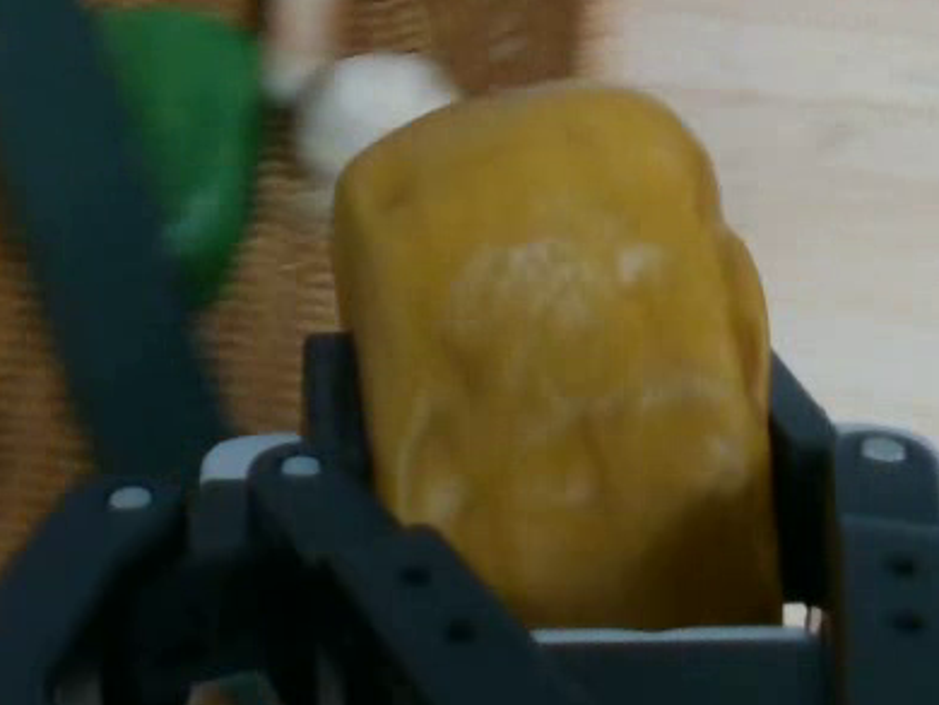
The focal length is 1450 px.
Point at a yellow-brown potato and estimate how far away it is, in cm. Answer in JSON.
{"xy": [557, 350], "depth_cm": 15.4}
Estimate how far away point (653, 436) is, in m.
0.15
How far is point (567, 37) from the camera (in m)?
0.37
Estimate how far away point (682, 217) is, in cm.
16.2
